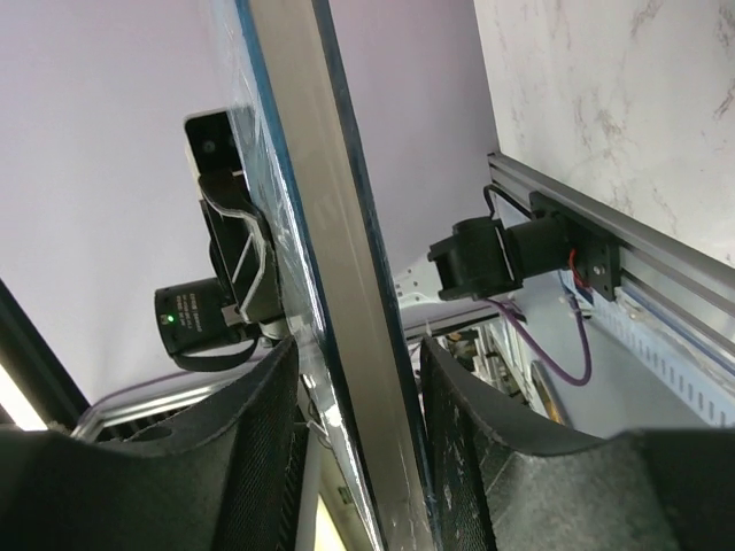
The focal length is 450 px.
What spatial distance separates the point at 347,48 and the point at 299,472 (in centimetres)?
61.9

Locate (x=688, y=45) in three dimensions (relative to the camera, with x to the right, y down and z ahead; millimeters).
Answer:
(187, -134, 257)

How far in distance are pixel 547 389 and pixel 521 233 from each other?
401mm

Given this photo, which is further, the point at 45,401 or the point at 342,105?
the point at 45,401

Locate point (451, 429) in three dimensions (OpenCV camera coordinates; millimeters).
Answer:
(17, 30, 89)

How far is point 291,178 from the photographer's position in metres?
0.100

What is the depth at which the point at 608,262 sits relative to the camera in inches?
16.29

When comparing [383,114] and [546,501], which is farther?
[383,114]

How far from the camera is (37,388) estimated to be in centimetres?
211.4

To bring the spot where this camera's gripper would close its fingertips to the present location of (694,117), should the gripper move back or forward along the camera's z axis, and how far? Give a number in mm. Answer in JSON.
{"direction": "forward", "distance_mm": 121}

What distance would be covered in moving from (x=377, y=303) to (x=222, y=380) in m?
0.897

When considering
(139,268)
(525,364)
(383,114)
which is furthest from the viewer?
(525,364)

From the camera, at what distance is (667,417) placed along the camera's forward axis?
1.319 ft

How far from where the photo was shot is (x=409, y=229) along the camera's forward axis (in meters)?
0.823

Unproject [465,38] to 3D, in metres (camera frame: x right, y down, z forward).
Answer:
(0.156, -0.371, 0.694)

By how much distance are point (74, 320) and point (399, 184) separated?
0.690 meters

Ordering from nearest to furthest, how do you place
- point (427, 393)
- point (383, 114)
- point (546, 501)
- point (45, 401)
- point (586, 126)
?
point (546, 501)
point (427, 393)
point (586, 126)
point (383, 114)
point (45, 401)

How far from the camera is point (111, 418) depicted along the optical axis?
0.942 meters

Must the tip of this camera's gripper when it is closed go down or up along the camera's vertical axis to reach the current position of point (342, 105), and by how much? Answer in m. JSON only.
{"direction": "up", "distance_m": 0.059}

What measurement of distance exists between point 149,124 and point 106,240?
23.4 cm

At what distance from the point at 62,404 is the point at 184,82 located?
2.173 metres

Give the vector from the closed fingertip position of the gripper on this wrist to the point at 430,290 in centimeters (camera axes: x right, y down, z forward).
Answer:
(7.7, -0.4, 37.4)

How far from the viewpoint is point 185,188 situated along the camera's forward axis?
0.780 meters

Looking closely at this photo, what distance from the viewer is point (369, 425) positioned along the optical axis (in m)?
0.111

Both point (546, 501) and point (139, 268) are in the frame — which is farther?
point (139, 268)

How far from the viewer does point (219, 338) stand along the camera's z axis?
0.336m

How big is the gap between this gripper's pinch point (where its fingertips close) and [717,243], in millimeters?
264
